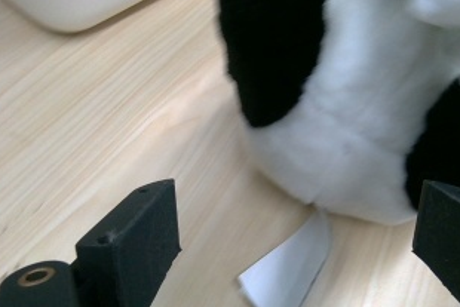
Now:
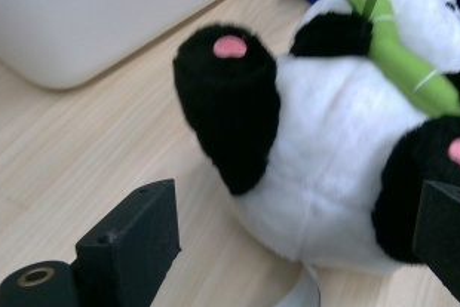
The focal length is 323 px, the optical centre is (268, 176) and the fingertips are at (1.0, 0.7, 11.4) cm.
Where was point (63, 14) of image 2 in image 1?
out of view
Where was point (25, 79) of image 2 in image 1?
[34, 21]
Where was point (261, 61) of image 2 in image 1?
out of view
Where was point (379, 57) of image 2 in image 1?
out of view
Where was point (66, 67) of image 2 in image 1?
[74, 11]
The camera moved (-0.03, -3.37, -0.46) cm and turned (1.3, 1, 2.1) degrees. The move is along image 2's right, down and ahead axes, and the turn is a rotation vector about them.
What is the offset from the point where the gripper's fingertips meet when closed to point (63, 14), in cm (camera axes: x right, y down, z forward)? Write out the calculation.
Same point in image 1: out of view, so can't triangulate
Depth ≈ 21.8 cm
Right of the camera ≈ -14.0 cm
Down from the camera ≈ -11.1 cm
From the fingertips = (right, down, depth) − fingertips = (-14.0, -11.1, 21.8) − (1.0, 0.7, 11.4) = (-15.0, -11.8, 10.4) cm
If I closed now, would that point be between the fingertips? no
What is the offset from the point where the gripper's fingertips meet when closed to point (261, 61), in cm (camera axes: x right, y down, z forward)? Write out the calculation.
Same point in image 1: out of view, so can't triangulate
Depth ≈ 13.8 cm
Right of the camera = (x − centre x) × depth ÷ focal length = (261 − 268) × 13.8 ÷ 323 = -0.3 cm
Down from the camera = (y − centre y) × depth ÷ focal length = (61 − 176) × 13.8 ÷ 323 = -4.9 cm
From the fingertips = (right, down, depth) − fingertips = (-0.3, -4.9, 13.8) − (1.0, 0.7, 11.4) = (-1.3, -5.6, 2.4) cm
If I closed now, would that point be between the fingertips? no
